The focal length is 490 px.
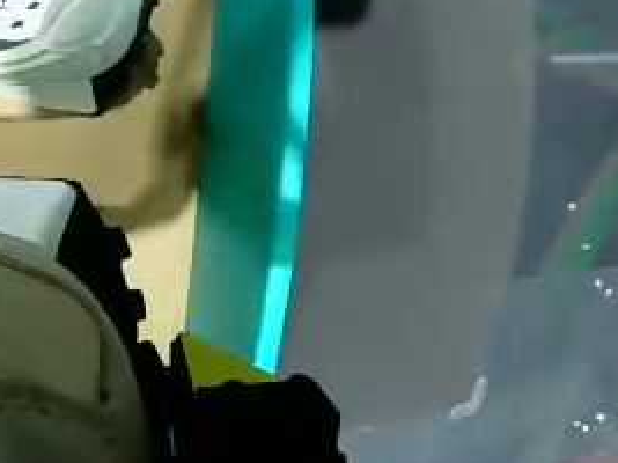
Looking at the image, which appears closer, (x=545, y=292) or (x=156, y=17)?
(x=156, y=17)

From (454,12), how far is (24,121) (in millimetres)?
315

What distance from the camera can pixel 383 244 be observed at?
0.356 metres

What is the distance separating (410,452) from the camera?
0.431 metres

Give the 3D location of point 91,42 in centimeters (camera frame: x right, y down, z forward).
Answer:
(-8.0, -7.1, 16.1)

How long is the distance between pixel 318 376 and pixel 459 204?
167 mm

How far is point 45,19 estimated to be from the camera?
5.41 inches

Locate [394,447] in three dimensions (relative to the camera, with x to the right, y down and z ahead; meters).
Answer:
(0.090, 0.197, 0.419)

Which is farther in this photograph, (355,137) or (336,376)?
(336,376)

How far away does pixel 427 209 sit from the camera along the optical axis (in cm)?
36.5

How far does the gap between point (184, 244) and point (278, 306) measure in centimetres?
13.4

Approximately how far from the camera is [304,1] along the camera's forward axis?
0.505 ft

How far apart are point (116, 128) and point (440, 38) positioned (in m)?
0.242

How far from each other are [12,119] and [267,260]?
0.179 m

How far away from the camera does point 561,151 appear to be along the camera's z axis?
1.385 ft

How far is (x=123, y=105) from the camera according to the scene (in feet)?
0.853

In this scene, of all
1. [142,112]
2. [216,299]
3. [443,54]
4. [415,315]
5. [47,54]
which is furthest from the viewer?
[415,315]

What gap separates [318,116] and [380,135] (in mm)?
50

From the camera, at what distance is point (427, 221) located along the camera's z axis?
0.368 metres

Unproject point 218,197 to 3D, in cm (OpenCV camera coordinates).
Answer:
(-4.5, -1.7, 24.2)

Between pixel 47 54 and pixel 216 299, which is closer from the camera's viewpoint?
pixel 47 54

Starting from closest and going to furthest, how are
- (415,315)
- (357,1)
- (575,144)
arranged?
1. (357,1)
2. (415,315)
3. (575,144)

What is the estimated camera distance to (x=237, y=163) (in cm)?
21.3
